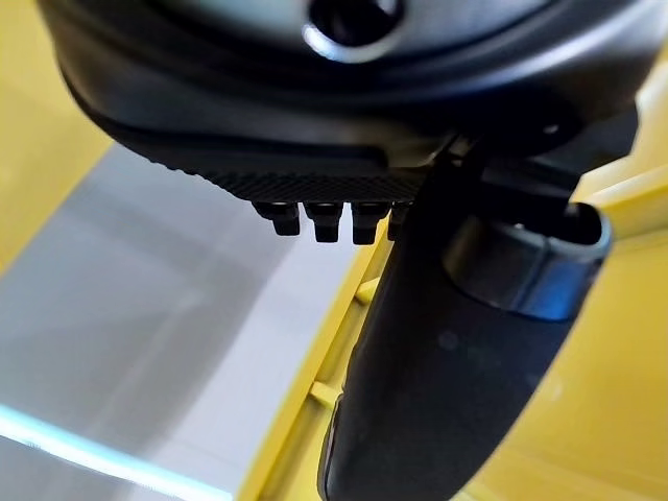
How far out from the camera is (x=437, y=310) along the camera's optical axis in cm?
5.9

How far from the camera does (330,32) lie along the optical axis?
1.80 inches

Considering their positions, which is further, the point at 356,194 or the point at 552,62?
the point at 356,194

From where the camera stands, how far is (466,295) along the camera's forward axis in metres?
0.056

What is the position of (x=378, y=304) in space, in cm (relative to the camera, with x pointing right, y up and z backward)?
(0.7, -0.9, -7.1)

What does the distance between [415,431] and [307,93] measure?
0.230 ft

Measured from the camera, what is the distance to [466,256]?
54 mm

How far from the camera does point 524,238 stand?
0.050 metres

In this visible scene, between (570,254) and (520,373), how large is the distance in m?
0.025

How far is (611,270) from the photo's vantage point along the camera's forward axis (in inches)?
5.86

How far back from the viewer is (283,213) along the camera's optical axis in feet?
0.436

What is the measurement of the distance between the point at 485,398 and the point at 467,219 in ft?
0.122

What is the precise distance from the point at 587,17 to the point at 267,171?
0.060 metres

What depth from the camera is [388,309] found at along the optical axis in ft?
0.218

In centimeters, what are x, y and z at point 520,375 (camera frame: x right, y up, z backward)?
(3.3, -2.2, -6.2)

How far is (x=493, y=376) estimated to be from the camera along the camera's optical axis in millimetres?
62

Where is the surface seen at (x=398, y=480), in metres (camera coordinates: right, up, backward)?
(0.012, -0.055, -0.079)

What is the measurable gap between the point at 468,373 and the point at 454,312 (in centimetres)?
1.3

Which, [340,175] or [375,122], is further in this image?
[340,175]

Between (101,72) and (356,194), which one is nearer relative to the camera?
(101,72)

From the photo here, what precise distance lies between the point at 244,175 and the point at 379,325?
46 millimetres
